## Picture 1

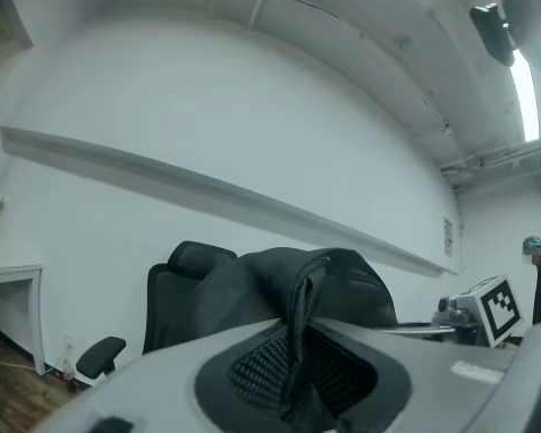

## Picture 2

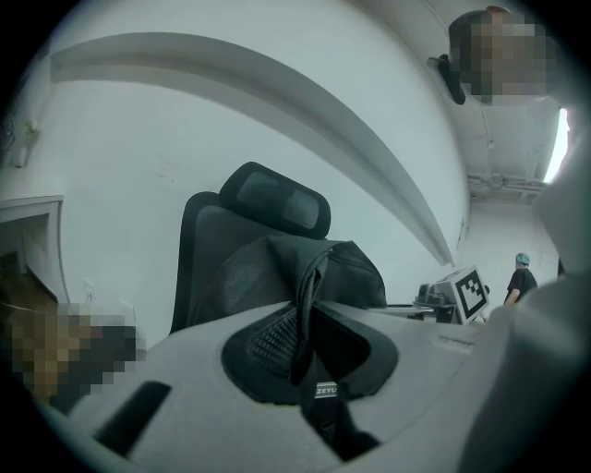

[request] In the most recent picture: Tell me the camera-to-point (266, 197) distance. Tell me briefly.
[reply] About 44.9 centimeters.
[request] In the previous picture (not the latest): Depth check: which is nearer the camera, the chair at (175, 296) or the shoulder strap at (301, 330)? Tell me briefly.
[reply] The nearer one is the shoulder strap.
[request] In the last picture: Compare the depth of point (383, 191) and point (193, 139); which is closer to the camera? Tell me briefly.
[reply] That's point (193, 139).
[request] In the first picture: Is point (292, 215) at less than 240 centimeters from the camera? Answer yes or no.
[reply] Yes
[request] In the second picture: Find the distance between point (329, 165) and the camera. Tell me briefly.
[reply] Maybe 59.4 centimeters.
